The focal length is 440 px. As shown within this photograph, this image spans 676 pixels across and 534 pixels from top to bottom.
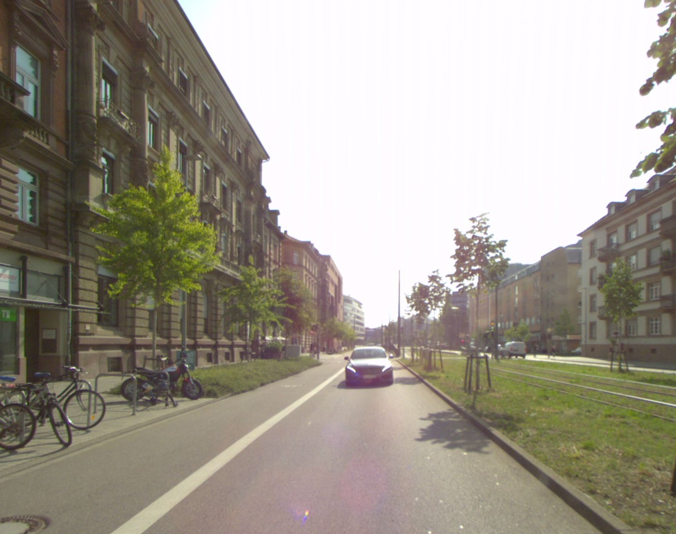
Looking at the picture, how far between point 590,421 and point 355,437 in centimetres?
623

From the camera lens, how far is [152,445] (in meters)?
7.36

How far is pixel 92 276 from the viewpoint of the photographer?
17709 mm

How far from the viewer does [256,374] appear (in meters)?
18.0

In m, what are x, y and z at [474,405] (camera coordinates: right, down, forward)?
(4.01, 4.01, 12.08)

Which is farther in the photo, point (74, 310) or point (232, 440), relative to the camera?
point (74, 310)

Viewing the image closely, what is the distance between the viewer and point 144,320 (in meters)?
21.1

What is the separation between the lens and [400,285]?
50.1 m

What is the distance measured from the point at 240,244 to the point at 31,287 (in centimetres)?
2070

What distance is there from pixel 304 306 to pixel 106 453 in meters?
26.9

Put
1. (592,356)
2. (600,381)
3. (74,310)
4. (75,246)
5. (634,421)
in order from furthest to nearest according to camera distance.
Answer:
(592,356)
(600,381)
(75,246)
(74,310)
(634,421)

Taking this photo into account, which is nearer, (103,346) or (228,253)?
(103,346)

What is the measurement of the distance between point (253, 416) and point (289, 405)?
1.94 metres

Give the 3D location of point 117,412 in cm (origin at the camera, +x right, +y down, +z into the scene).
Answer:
(-522, 351, 1049)

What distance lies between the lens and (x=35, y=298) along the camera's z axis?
53.6ft

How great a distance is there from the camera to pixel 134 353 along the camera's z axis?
2007cm

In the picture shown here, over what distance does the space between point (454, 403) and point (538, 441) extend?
539 centimetres

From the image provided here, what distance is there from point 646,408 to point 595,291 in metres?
42.6

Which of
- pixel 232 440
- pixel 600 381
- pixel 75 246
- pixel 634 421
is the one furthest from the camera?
pixel 600 381

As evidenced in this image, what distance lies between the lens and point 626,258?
43.1 metres

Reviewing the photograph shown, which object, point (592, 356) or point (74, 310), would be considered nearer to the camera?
point (74, 310)

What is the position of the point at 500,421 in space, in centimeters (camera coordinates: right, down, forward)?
(378, 355, 951)

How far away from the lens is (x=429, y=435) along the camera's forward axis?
857cm
